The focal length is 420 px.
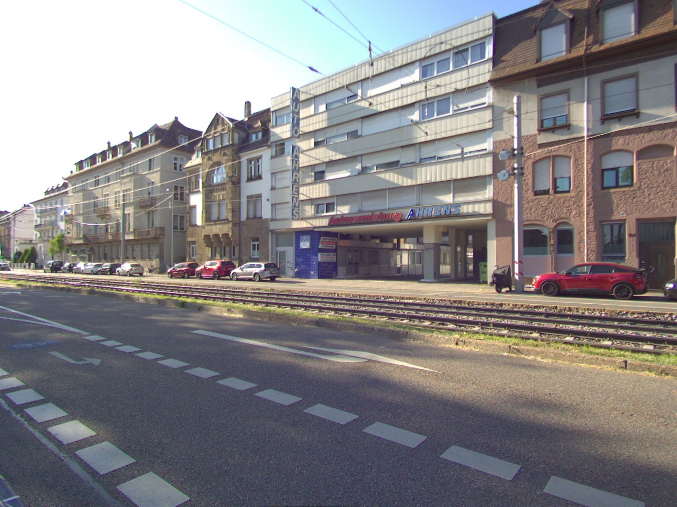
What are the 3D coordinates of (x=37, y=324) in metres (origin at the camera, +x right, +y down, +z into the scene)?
(-6.64, 1.53, 8.91)

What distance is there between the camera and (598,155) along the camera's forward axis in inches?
888

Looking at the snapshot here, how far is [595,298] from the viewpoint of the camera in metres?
18.8

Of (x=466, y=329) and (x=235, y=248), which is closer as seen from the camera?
(x=466, y=329)

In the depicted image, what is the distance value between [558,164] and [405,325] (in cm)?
1850

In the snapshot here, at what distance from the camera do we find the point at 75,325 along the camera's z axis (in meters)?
8.81

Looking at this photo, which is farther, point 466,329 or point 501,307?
point 501,307

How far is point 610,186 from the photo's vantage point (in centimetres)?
2241

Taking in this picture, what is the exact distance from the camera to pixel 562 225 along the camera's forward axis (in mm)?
23715

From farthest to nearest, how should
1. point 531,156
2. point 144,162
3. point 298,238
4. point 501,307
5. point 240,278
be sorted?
1. point 144,162
2. point 298,238
3. point 240,278
4. point 531,156
5. point 501,307

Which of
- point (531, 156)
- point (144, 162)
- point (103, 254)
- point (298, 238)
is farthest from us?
point (103, 254)

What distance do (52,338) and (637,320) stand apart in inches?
521

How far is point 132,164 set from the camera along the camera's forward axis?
55.4m

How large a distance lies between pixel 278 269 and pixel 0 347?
30.8m

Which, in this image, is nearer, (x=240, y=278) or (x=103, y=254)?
(x=240, y=278)

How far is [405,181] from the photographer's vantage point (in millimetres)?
29269

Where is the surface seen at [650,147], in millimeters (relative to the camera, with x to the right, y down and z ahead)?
(14998, -4995, 21369)

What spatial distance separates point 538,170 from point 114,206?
55.4 meters

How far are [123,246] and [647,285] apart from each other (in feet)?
163

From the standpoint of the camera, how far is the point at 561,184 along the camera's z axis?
94.0 ft

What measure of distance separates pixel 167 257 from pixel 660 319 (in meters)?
49.7

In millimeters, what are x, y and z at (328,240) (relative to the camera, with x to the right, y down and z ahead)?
(-846, -1099, 35420)

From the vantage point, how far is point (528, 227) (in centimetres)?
2474
